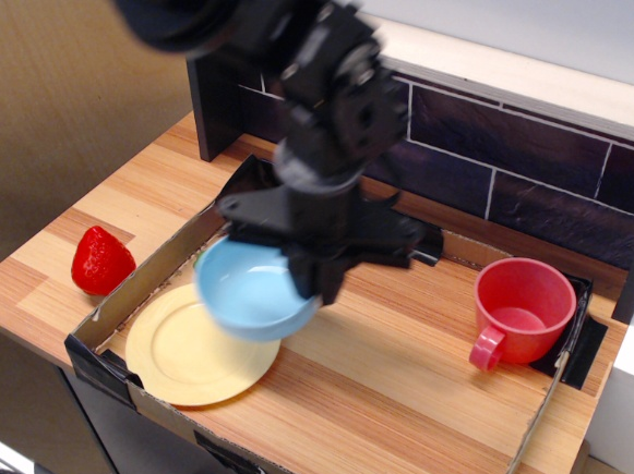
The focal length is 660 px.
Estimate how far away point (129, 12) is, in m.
0.181
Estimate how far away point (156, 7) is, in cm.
17.1
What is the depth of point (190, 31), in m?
0.174
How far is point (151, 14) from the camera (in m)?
0.178
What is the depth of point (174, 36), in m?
0.176
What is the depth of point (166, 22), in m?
0.175
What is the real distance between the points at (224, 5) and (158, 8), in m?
0.017
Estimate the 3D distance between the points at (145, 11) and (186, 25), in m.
0.015
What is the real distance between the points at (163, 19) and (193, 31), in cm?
0.9
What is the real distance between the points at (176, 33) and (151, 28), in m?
0.009
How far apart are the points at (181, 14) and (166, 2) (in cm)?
0.6
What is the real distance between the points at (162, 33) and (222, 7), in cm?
1.8
